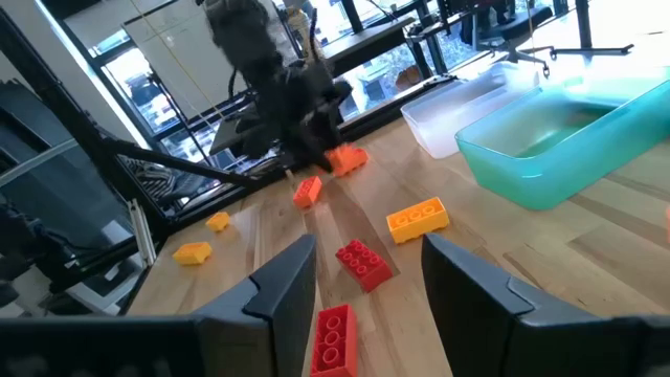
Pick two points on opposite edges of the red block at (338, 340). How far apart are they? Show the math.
Actual size ≈ 3.5 cm
Edges: (315, 340), (356, 340)
Size in the image = 356 − 315 = 41 px
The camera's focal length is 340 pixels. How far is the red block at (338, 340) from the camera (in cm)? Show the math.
Distance = focal length × actual size ÷ size in the image = 340 × 3.5 ÷ 41 = 29.0 cm
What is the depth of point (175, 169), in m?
0.705
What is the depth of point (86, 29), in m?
2.992
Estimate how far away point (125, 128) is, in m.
3.137
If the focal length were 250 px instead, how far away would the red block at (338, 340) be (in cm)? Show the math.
Distance = focal length × actual size ÷ size in the image = 250 × 3.5 ÷ 41 = 21.3 cm
